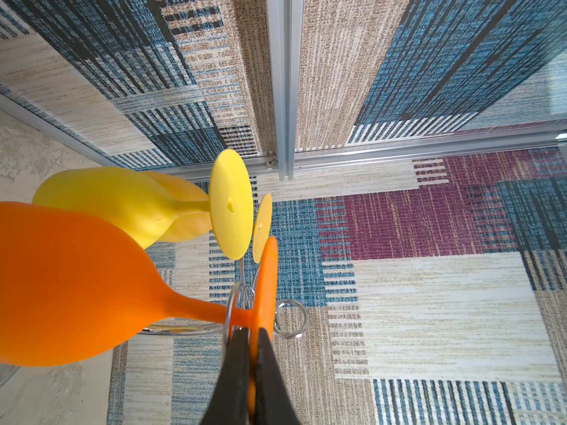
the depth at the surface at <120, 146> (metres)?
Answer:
Looking through the camera, the surface at <120, 146> is about 0.440 metres away.
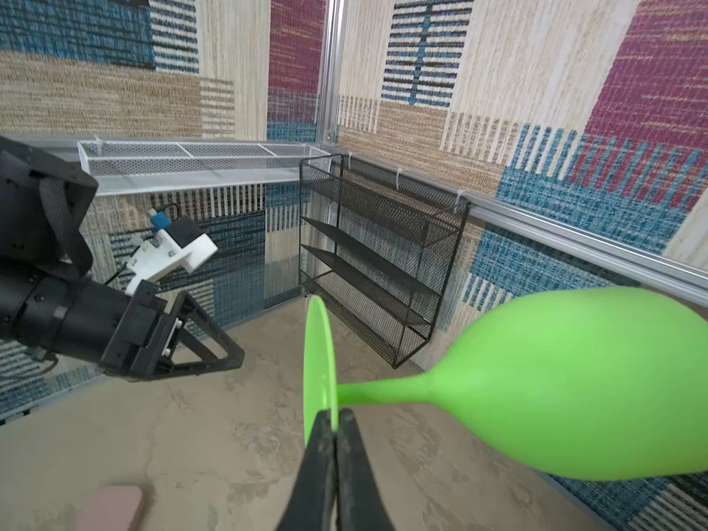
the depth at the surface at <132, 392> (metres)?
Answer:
Looking through the camera, the surface at <132, 392> is about 0.529 metres away.
